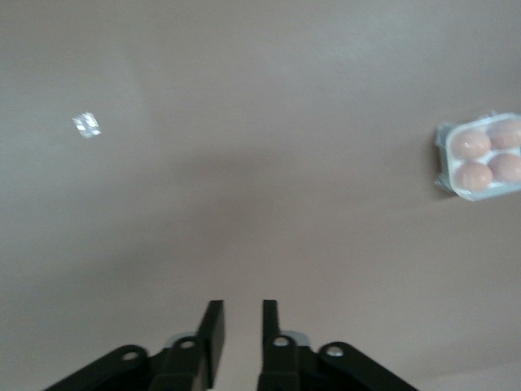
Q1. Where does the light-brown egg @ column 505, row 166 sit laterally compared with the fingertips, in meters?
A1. right by 0.329 m

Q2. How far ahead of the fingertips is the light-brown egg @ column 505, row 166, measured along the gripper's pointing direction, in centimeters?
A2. 25.5 cm

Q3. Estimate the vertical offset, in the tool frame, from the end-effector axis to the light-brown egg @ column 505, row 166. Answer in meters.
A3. up by 0.083 m

